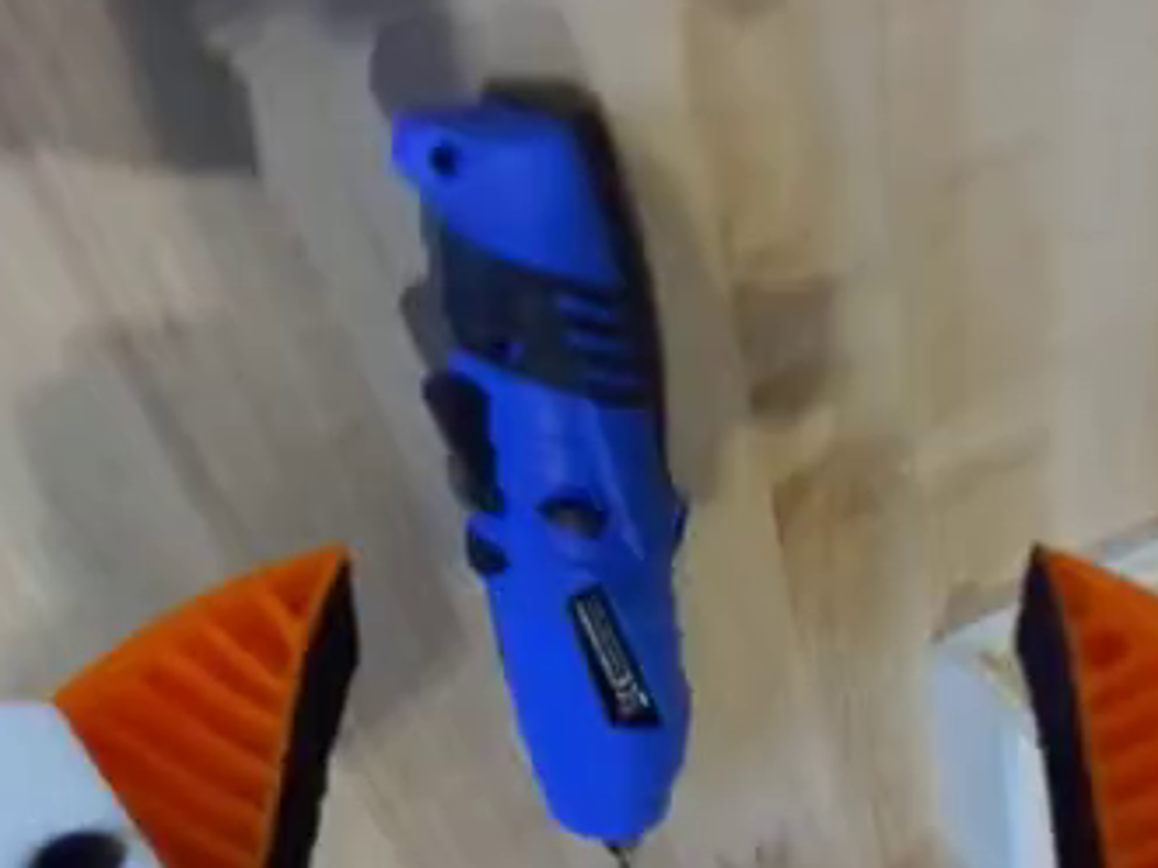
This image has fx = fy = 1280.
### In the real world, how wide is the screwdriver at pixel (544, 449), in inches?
1.9 inches

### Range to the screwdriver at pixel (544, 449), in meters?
0.279 meters

